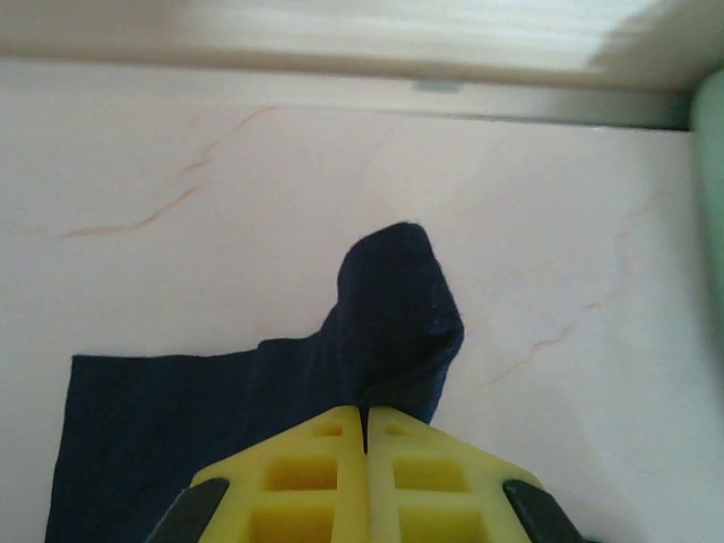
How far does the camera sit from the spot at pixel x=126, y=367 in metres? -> ~0.183 meters.
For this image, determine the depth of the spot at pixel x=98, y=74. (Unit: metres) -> ~0.212 meters.
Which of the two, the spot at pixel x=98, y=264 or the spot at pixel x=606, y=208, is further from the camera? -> The spot at pixel x=606, y=208.
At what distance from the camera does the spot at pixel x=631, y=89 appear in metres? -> ~0.256 meters.
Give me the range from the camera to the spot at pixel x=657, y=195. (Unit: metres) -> ~0.239 meters.
